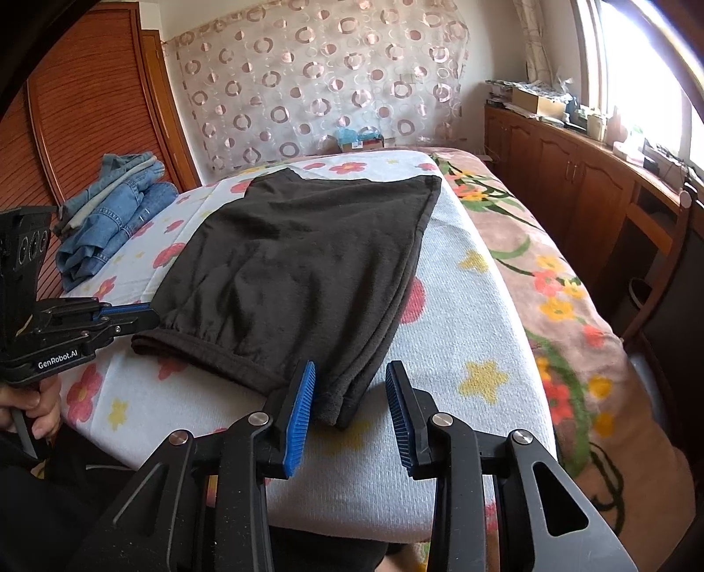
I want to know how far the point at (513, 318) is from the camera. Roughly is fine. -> 19cm
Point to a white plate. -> Not in frame
